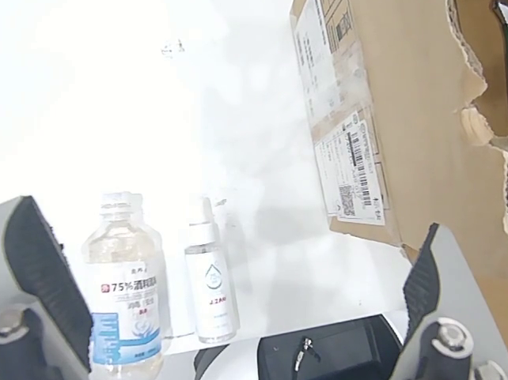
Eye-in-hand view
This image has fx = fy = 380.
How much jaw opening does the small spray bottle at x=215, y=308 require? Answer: 38 mm
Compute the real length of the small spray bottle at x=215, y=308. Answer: 147 mm
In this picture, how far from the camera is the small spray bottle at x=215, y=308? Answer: 361 mm
